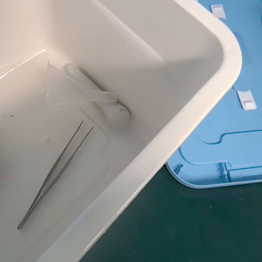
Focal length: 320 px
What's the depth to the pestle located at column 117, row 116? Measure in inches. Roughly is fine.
about 14 in
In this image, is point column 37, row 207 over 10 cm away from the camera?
yes
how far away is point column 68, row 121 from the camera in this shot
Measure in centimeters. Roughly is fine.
about 35 cm
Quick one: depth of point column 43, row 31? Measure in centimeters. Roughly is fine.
about 36 cm
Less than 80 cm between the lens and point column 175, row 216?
yes
